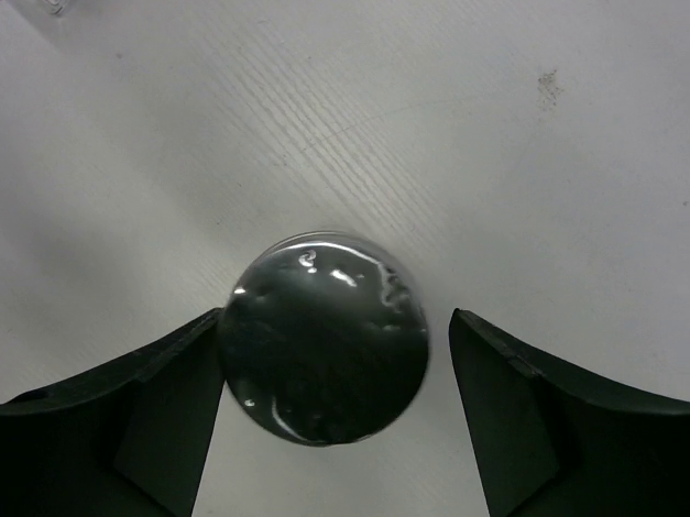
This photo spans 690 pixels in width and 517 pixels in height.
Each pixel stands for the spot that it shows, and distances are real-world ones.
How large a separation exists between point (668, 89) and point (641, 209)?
0.230 ft

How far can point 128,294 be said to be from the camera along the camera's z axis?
0.263 metres

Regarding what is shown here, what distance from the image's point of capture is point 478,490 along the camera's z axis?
0.896 feet

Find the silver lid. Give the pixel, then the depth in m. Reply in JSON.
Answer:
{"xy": [324, 338], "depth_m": 0.108}

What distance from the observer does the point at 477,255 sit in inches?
10.23

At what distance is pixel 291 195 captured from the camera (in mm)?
257

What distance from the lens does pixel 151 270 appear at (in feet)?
0.858

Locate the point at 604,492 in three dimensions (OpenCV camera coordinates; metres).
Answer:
(0.038, 0.034, 0.063)

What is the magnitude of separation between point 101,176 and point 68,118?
3.9 cm

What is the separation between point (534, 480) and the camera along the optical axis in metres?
0.081

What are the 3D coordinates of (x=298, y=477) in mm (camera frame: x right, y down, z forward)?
(-29, 139, 273)

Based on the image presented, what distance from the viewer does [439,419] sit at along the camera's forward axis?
269 millimetres

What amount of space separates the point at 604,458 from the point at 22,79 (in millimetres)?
327

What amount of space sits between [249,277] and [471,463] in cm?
22.8

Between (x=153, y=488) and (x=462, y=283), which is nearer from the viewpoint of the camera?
(x=153, y=488)

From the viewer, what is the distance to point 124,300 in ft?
0.864

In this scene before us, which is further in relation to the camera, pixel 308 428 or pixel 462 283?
pixel 462 283

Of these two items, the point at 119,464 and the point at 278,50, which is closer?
the point at 119,464
